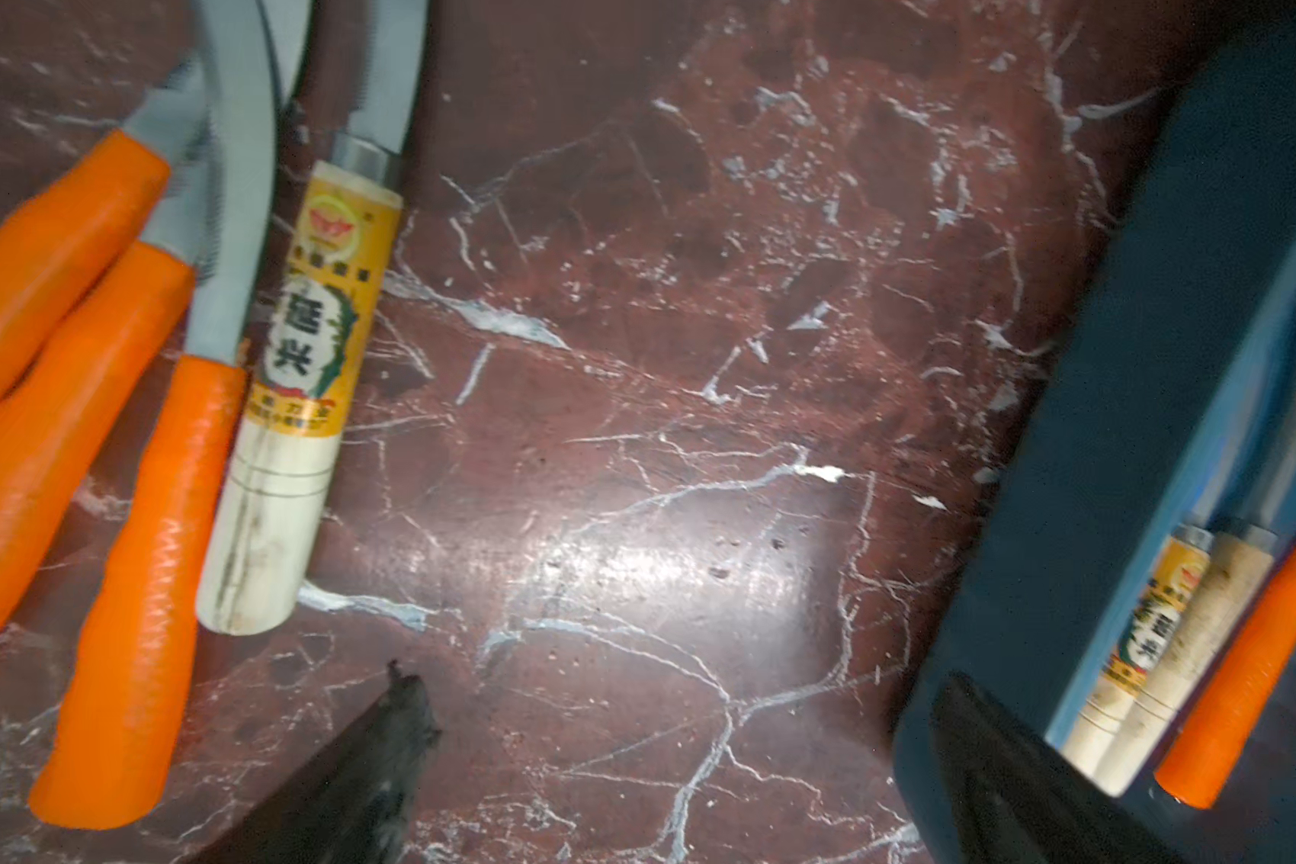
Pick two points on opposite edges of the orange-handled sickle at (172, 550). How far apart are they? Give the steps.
True span ~ 13.6 cm
Endpoints: (84, 828), (232, 366)
Span in pixels = sqrt((232 - 84)**2 + (828 - 366)**2) = 485 px
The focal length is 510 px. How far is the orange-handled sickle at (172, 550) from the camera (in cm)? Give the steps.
Depth = focal length * true span / span in pixels = 510 * 13.6 / 485 = 14.3 cm
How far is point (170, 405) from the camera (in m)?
0.140
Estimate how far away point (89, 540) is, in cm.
15.6
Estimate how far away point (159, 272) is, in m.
0.136
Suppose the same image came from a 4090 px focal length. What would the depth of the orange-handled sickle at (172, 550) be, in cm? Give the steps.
Depth = focal length * true span / span in pixels = 4090 * 13.6 / 485 = 114.7 cm
